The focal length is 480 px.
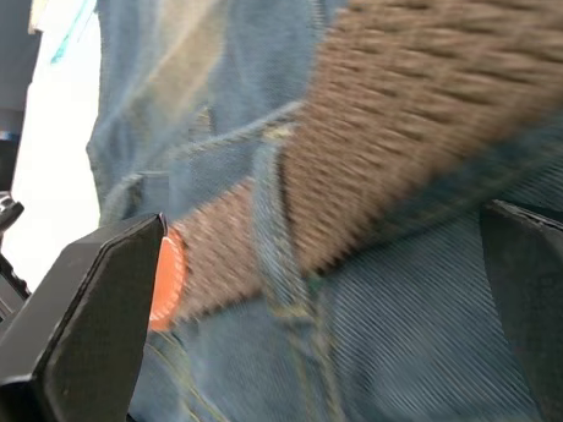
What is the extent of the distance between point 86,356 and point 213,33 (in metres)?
0.181

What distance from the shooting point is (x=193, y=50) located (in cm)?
23.6

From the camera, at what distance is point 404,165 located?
9.1cm

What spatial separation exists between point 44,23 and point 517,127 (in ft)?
2.030

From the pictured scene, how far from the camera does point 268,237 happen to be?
13.0cm

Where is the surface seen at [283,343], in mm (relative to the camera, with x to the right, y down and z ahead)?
(1, 35, 132)

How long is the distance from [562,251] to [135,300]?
7.1cm

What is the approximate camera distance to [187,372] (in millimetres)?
174

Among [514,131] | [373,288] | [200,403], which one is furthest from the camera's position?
[200,403]

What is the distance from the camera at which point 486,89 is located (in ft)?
0.243

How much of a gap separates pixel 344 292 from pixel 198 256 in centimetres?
5.7

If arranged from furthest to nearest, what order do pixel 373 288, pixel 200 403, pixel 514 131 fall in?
1. pixel 200 403
2. pixel 373 288
3. pixel 514 131

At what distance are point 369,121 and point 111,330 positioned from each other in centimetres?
5.9

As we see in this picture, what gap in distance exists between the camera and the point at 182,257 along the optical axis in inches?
6.59

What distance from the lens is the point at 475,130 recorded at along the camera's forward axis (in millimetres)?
79

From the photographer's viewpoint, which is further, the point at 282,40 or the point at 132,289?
the point at 282,40

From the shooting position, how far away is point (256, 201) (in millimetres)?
133

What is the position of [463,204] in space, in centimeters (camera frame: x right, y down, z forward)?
(3.9, -0.1, 10.1)

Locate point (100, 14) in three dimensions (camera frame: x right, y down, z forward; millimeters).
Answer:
(-151, -165, 396)

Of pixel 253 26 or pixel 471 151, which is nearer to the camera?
pixel 471 151

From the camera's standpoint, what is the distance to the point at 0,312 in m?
0.197

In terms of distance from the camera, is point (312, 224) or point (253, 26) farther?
point (253, 26)

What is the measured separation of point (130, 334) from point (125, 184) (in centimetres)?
20.7
